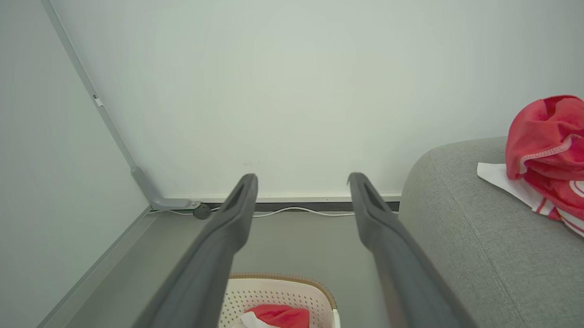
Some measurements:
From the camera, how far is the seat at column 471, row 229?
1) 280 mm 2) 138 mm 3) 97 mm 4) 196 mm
1)
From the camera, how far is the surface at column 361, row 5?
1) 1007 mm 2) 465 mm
2)
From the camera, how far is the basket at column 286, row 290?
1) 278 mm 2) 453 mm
2)
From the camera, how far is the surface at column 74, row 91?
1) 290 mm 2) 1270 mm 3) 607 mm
3)
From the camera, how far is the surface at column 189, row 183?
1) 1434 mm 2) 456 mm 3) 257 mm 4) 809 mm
4)
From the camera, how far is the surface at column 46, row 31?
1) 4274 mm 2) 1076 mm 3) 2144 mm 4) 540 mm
4)
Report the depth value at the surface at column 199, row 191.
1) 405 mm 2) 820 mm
2)
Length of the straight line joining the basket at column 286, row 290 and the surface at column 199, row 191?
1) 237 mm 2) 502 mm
2)
